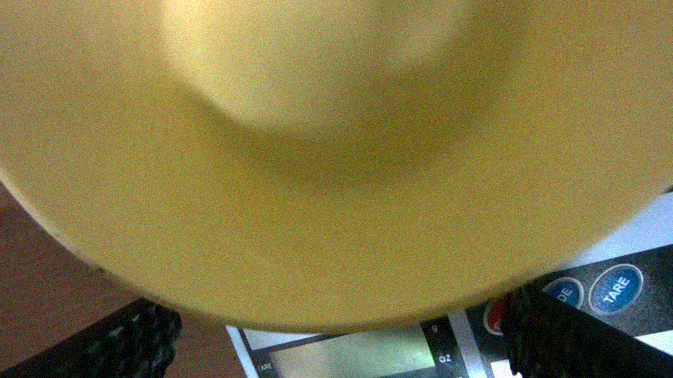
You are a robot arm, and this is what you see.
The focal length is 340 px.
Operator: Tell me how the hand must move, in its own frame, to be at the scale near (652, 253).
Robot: right 8.4 centimeters / up 1.8 centimeters / forward 0.2 centimeters
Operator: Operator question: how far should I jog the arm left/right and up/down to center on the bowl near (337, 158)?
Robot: right 0.0 centimeters / up 4.1 centimeters
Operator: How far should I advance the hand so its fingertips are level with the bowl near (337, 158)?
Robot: 1.0 centimeters
